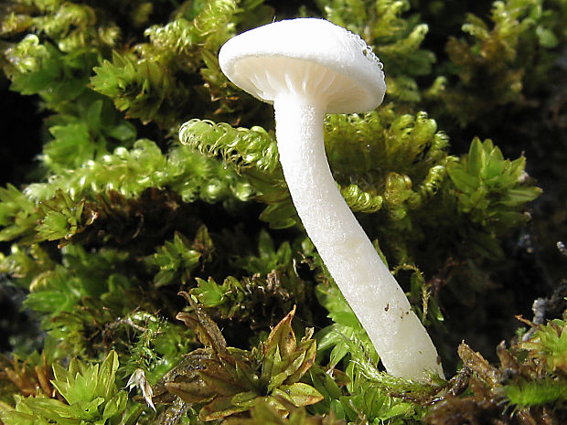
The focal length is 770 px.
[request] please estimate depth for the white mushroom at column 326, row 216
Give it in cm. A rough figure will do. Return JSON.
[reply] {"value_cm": 5}
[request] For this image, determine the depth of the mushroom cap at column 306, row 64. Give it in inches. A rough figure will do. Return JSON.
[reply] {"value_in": 2}
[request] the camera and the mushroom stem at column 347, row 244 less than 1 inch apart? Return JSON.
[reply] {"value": false}
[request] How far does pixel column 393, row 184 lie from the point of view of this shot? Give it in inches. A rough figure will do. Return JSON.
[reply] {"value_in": 2}
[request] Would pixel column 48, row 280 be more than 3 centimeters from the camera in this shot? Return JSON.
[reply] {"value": true}
